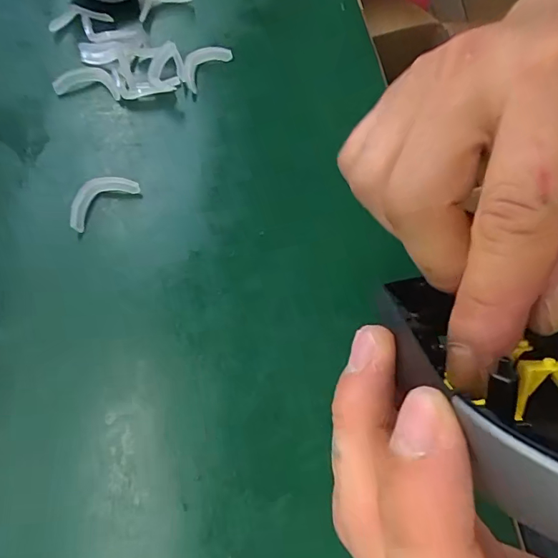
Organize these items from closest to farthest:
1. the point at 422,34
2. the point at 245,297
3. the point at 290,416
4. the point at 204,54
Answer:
the point at 290,416 → the point at 245,297 → the point at 204,54 → the point at 422,34

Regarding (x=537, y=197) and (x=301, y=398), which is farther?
(x=301, y=398)

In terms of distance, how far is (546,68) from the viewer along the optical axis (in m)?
0.123

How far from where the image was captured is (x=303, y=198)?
0.969 feet

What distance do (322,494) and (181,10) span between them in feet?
1.199

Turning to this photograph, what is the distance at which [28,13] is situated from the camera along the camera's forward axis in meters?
0.351

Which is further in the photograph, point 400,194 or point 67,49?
point 67,49

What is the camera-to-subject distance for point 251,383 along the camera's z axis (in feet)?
0.789

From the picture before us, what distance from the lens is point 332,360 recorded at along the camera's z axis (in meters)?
0.242

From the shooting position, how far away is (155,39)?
0.353 m

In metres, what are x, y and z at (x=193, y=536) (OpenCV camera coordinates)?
(-0.039, 0.117, 0.208)

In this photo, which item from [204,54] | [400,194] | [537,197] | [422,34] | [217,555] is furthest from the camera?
[422,34]

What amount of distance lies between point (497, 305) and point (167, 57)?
0.300m

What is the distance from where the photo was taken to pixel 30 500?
73.8 centimetres

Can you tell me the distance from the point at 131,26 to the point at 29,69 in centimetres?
8.1

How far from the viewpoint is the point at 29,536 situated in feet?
2.362

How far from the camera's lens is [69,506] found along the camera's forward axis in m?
0.758

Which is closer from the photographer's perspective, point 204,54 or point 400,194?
point 400,194

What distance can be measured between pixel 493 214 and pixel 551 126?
27 millimetres

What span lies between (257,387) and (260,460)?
0.117ft

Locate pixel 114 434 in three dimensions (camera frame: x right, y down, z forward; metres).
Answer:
(-0.082, 0.078, 0.227)

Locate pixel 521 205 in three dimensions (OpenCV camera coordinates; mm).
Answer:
(65, -20, 122)

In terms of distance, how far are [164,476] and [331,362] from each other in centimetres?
10.0
